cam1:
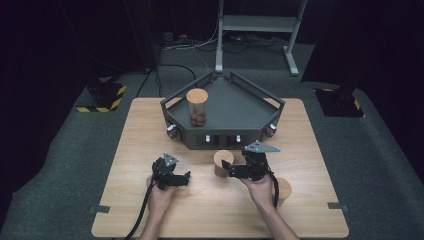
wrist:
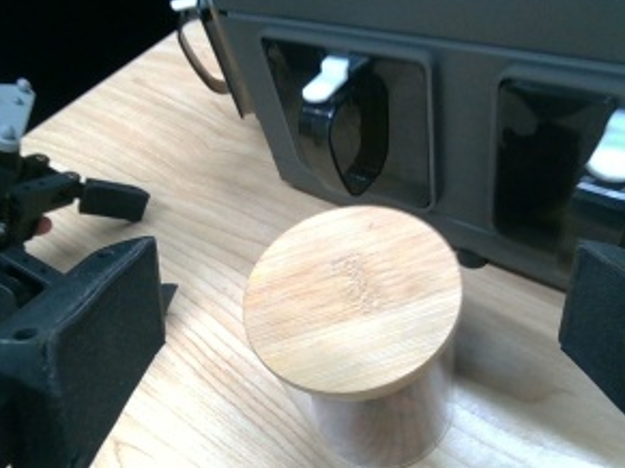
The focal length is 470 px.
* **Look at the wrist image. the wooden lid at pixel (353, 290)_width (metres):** 0.06
